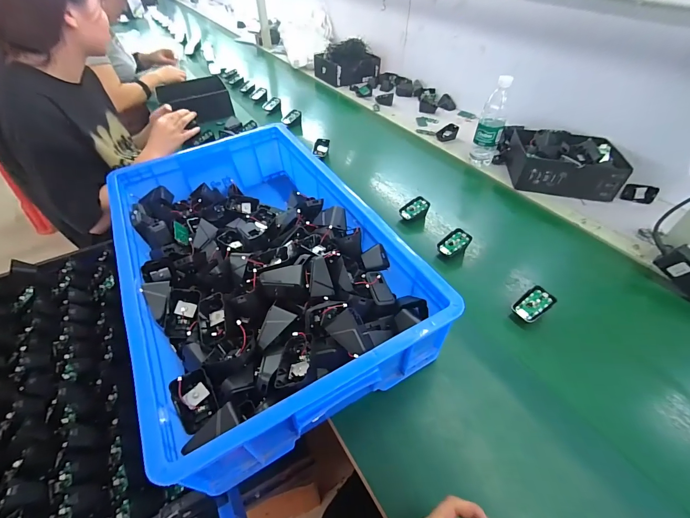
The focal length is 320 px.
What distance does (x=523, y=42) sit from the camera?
1.017 m

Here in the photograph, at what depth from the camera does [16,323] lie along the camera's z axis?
63.7cm

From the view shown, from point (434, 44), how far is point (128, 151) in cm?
114.4

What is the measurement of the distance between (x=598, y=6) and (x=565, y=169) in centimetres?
44.6

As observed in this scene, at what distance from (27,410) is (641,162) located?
4.438 feet

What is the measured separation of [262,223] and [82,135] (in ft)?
1.616

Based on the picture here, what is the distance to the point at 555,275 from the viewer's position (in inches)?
29.29

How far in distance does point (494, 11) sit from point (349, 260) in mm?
1068

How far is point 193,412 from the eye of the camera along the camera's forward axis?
0.404 meters

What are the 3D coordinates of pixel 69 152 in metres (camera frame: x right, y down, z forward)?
(-0.622, -0.241, 0.725)

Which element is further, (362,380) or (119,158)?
(119,158)

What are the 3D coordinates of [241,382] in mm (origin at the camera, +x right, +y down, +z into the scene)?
(-130, 155, 404)

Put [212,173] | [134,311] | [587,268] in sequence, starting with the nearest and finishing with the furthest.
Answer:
[134,311] < [587,268] < [212,173]

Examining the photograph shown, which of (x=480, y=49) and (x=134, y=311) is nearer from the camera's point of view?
(x=134, y=311)

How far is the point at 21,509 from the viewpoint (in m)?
0.416

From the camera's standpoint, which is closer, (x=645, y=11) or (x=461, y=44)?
(x=645, y=11)

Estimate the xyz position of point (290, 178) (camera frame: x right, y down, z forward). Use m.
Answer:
(-0.144, -0.212, 0.850)

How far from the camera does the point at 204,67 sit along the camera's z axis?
1.704 m

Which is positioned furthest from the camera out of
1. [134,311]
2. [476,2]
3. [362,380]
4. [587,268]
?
[476,2]

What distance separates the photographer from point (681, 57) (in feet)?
2.146

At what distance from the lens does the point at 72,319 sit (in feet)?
2.063

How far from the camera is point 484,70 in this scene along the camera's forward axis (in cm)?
113.9

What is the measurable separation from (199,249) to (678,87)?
1027mm
